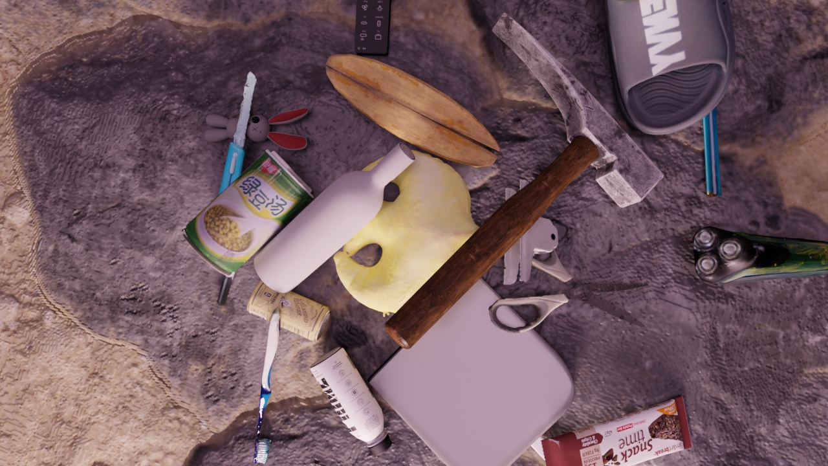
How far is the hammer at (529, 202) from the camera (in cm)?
54.4
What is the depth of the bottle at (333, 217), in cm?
58.0
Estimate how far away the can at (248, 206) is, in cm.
59.8
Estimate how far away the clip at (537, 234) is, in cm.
58.9
